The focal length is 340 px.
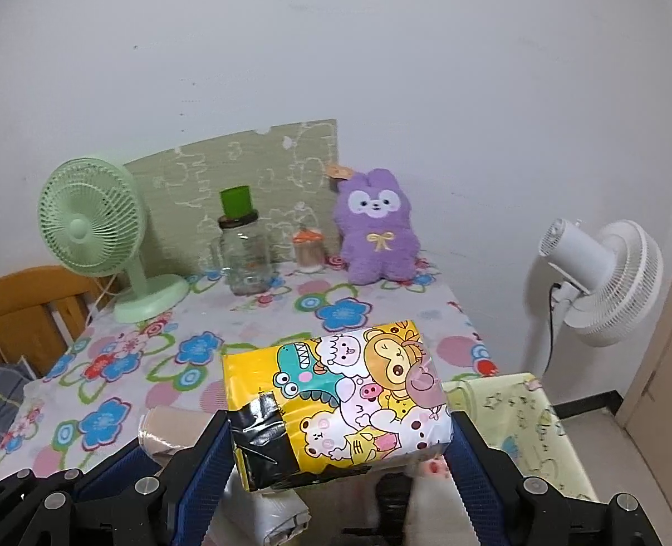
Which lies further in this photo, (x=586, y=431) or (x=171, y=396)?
(x=586, y=431)

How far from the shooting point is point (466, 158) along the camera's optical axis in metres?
0.643

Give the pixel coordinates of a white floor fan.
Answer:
(606, 280)

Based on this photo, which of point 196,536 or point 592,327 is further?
point 592,327

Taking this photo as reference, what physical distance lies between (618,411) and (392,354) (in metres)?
1.439

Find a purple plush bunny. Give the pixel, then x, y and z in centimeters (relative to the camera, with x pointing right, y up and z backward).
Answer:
[379,236], at (7.3, 6.1, -57.0)

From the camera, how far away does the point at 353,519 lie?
185 millimetres

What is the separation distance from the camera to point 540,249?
2.046 ft

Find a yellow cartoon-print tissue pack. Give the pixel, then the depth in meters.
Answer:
[360, 385], 0.108 meters

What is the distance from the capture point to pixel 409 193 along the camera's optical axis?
675 millimetres

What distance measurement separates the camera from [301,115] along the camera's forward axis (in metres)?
0.608

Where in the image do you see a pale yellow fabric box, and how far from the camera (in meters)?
[528, 408], 0.206 meters

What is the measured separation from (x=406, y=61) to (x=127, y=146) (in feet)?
1.920

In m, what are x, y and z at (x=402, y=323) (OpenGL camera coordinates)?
(0.024, -0.018, -0.124)

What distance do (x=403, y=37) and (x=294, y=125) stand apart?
0.280m

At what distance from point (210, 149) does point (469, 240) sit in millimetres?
574

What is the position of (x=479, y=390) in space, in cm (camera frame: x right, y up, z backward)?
(10.2, -8.0, -21.7)

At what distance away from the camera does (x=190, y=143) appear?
615 millimetres

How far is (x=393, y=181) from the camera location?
0.629 meters

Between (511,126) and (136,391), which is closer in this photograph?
(136,391)

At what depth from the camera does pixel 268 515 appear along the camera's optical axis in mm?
96
